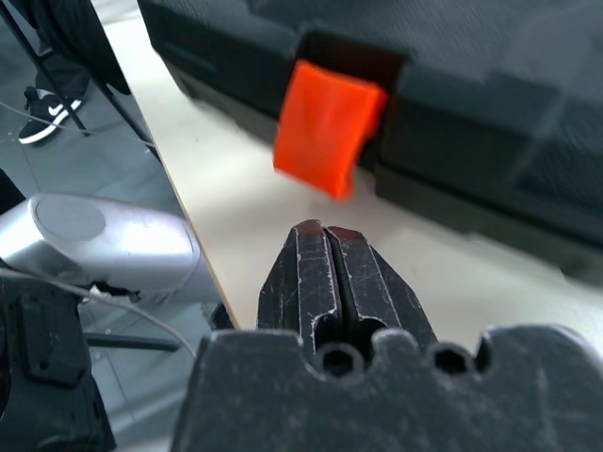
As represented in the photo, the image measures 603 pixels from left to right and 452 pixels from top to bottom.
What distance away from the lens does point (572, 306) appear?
0.129 metres

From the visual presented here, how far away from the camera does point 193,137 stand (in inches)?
7.86

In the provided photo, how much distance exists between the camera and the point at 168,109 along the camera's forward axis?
209 mm

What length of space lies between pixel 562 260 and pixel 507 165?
0.035m

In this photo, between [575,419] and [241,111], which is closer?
[575,419]

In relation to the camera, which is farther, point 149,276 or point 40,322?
point 149,276

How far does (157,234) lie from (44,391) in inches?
6.42

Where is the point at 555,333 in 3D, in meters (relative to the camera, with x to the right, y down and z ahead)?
(0.037, 0.016, 0.053)

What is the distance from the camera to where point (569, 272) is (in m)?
0.114

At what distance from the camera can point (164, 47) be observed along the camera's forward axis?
0.559 ft

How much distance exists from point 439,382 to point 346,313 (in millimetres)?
22

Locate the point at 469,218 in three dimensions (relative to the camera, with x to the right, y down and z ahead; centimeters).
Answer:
(5.6, -0.1, 12.0)

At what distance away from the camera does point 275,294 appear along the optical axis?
0.069 metres

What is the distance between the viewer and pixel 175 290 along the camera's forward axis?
1.262ft

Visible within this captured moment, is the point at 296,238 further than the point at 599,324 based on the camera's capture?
No

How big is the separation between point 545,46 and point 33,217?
0.330 meters

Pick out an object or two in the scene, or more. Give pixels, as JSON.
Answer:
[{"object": "latch", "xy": [326, 127]}]

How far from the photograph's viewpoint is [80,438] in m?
0.215
